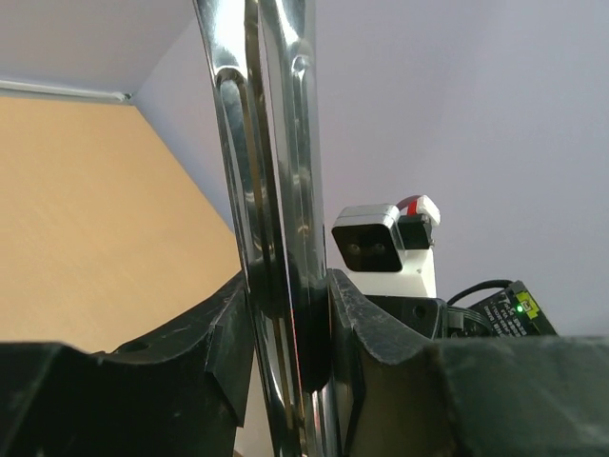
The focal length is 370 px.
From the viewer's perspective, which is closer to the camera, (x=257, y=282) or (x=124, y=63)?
(x=257, y=282)

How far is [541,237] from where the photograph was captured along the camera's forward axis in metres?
0.642

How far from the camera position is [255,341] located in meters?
0.121

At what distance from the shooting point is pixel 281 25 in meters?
0.092

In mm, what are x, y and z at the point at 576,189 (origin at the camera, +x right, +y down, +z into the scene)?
(444, -73, 608)

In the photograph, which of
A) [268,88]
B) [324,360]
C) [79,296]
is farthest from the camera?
[79,296]

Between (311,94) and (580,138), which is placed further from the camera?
(580,138)

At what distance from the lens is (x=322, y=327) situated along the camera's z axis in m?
0.120

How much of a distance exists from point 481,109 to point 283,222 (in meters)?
0.627

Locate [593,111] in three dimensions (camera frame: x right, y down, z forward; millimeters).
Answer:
(446, -190, 575)

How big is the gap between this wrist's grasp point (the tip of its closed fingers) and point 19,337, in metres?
0.387

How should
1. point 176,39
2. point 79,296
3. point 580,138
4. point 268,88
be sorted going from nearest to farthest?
point 268,88 < point 79,296 < point 580,138 < point 176,39

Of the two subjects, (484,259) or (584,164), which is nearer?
(584,164)

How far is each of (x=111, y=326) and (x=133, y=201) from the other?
23.5cm

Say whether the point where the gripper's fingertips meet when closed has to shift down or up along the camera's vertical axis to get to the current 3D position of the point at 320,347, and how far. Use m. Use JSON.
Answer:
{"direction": "down", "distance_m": 0.021}

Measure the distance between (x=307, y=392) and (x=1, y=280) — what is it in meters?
0.434

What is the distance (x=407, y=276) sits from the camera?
0.787 feet

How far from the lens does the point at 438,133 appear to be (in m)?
0.649

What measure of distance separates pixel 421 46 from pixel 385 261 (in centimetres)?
52.4

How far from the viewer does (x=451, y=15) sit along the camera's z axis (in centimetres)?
59.6

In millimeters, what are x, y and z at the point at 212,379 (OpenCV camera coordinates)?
(-21, 32, 82)

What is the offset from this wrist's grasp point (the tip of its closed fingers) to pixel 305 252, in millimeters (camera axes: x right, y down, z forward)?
(5, -11, -38)

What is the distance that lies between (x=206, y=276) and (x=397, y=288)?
479mm

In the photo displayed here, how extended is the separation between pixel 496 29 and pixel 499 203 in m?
0.279

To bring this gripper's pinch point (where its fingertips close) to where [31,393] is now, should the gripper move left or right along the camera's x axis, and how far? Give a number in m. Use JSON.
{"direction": "left", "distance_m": 0.020}

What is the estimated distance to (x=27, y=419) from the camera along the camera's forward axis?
0.112 feet

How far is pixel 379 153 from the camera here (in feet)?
2.259
